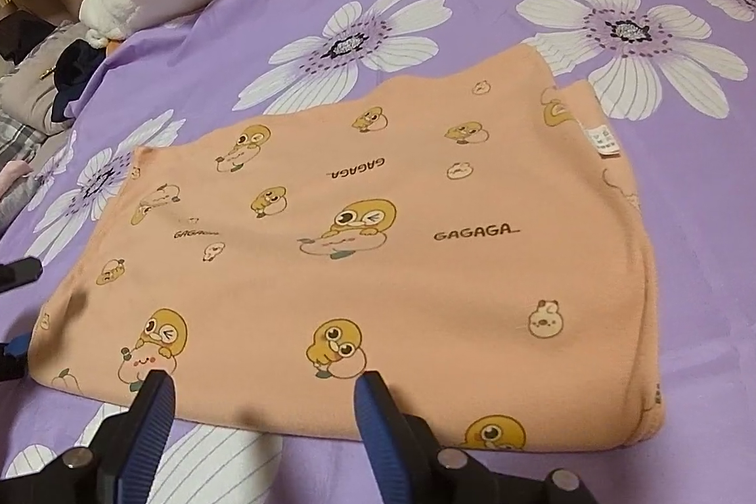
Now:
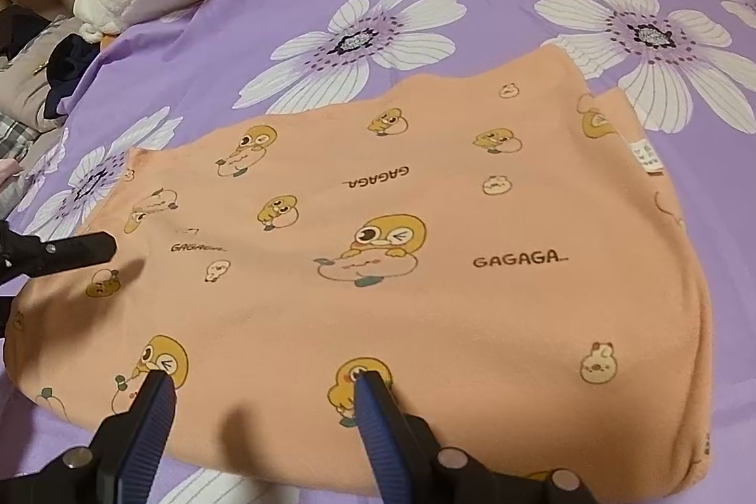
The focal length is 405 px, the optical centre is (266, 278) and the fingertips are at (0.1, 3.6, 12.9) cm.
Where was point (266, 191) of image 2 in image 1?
[260, 183]
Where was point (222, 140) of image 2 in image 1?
[221, 139]
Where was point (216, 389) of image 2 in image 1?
[211, 352]
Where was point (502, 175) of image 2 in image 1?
[465, 161]
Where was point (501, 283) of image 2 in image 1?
[458, 253]
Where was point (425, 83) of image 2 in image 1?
[406, 83]
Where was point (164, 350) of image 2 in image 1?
[166, 322]
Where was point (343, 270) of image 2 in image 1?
[321, 247]
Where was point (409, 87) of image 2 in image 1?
[391, 87]
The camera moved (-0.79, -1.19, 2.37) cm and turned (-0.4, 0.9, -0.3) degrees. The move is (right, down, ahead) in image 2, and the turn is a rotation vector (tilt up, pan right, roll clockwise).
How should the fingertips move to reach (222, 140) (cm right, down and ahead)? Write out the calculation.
In image 1: (221, 139)
Lens distortion: small
With the camera's turn undone = (221, 139) rotated by (0.4, -0.9, 0.3) degrees = (215, 135)
Parallax in x = 215 − 222 = -7 px, too small to triangulate
Depth by eye ≈ 29.2 cm
Right of the camera ≈ -3.4 cm
Down from the camera ≈ -10.5 cm
Offset = (right, down, depth) − fingertips = (-3.4, -10.5, 29.2) − (0.1, 3.6, 12.9) = (-3.5, -14.1, 16.3) cm
Is that point where the fingertips would close? no
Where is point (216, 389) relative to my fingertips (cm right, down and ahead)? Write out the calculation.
In image 1: (211, 352)
Lens distortion: small
With the camera's turn undone = (211, 352) rotated by (0.4, -0.9, 0.3) degrees = (204, 349)
Parallax in y = 349 − 389 = -40 px
Pixels from centre = 349 − 278 = 71 px
Depth = (focal length × move down − pixels from centre × move ahead) ÷ parallax = (405 × (-1.19) − 71 × 2.37) ÷ (-40) = (-481.95 − 168.27) ÷ (-40) = -650.22 ÷ (-40) = 16.3 cm
Right of the camera ≈ -2.1 cm
Down from the camera ≈ 4.6 cm
Offset = (right, down, depth) − fingertips = (-2.1, 4.6, 16.3) − (0.1, 3.6, 12.9) = (-2.2, 1.0, 3.4) cm
Is that point where the fingertips would close? no
